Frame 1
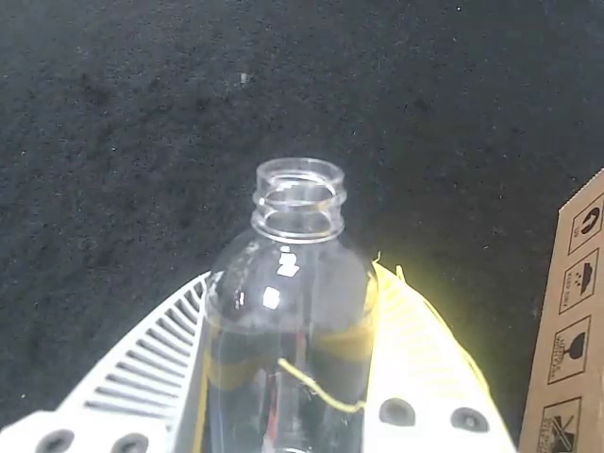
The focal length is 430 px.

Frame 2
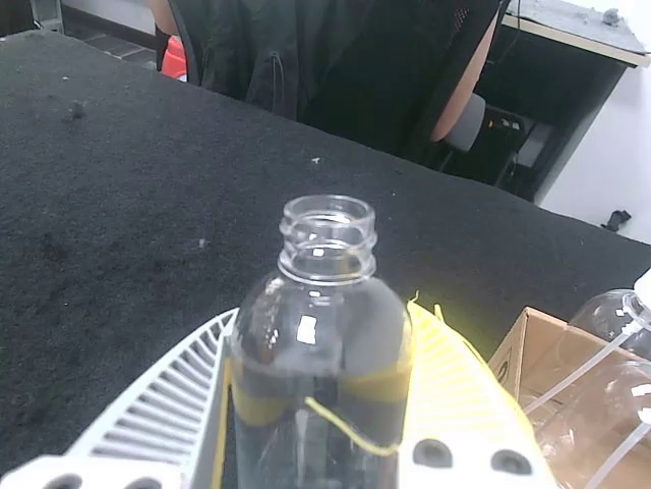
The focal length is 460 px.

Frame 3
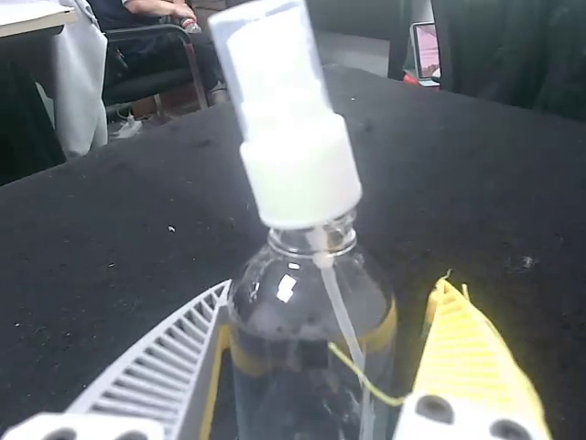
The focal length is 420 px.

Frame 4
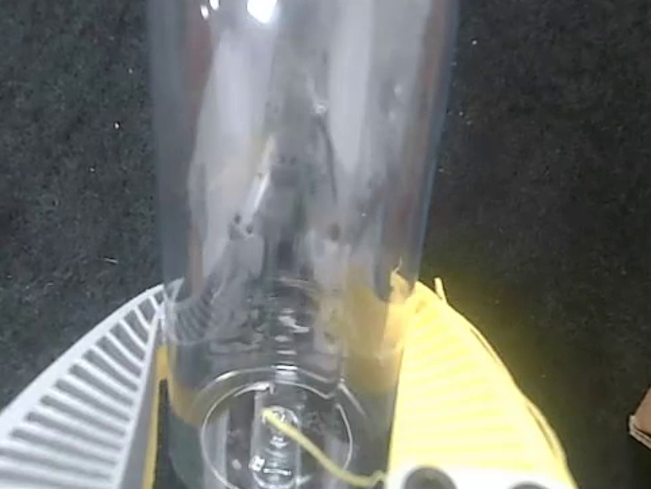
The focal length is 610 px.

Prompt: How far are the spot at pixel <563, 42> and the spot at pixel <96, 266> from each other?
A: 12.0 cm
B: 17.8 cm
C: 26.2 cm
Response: A

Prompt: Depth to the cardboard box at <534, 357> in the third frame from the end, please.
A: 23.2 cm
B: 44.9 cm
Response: A

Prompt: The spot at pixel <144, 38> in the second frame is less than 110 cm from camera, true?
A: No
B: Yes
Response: A

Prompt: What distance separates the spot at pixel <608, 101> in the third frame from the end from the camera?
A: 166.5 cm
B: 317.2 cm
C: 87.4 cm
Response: A

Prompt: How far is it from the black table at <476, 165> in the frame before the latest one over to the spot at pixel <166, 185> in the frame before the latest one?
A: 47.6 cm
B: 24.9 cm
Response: B

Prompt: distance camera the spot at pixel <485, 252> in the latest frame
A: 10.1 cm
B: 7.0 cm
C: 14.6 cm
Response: C

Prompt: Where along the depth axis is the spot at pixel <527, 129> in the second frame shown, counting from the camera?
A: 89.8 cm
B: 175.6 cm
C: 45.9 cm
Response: B

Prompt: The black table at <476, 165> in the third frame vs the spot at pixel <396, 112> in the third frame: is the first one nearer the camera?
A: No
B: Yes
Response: B

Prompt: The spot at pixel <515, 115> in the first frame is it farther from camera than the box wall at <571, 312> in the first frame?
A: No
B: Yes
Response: B

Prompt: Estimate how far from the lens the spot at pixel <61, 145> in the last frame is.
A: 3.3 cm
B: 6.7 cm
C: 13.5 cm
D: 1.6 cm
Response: C

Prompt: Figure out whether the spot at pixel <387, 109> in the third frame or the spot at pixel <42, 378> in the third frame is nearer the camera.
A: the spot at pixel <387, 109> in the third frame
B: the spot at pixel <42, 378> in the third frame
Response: B

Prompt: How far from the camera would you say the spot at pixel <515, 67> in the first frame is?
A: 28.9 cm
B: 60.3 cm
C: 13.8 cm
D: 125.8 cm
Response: A

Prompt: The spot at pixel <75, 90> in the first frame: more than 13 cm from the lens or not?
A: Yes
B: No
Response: A

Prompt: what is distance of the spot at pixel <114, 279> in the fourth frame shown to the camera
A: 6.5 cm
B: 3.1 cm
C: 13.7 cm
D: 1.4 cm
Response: C

